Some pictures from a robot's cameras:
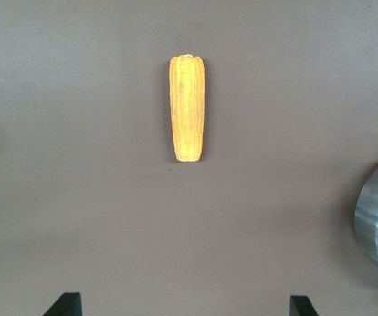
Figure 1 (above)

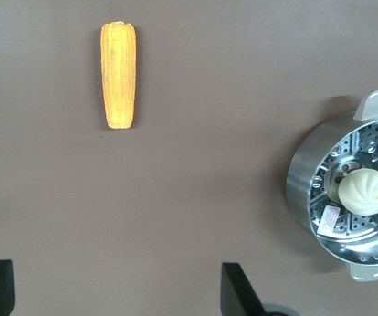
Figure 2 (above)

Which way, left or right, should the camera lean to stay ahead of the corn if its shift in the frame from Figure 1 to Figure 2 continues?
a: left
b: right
a

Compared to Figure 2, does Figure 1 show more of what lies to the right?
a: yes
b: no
b

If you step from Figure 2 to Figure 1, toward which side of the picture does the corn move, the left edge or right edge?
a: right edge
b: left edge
a

